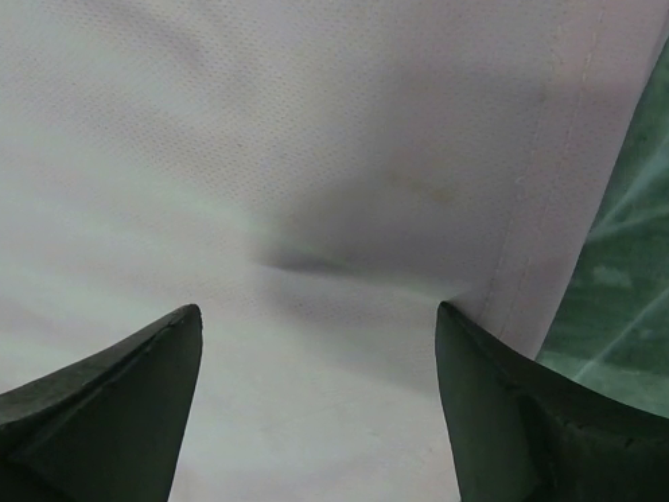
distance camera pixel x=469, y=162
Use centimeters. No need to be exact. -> Pixel x=469, y=162 sits about 12 cm away.
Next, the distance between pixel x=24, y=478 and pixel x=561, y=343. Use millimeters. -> roughly 125 mm
